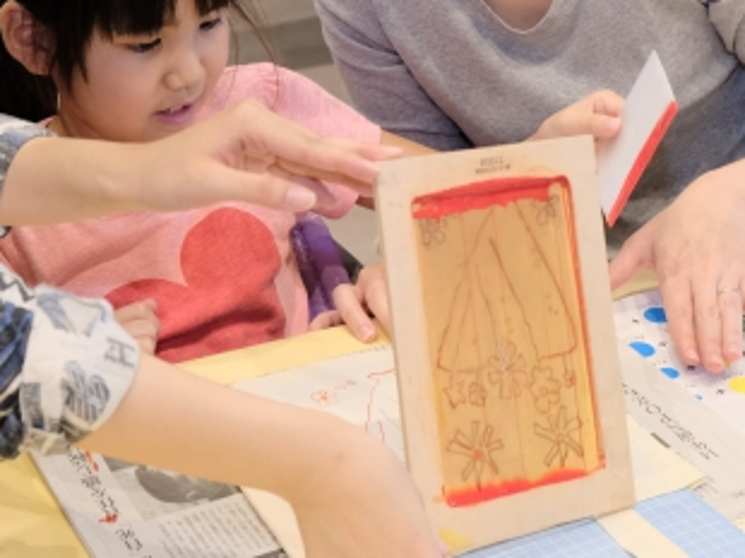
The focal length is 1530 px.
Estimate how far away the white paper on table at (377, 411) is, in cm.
120.7
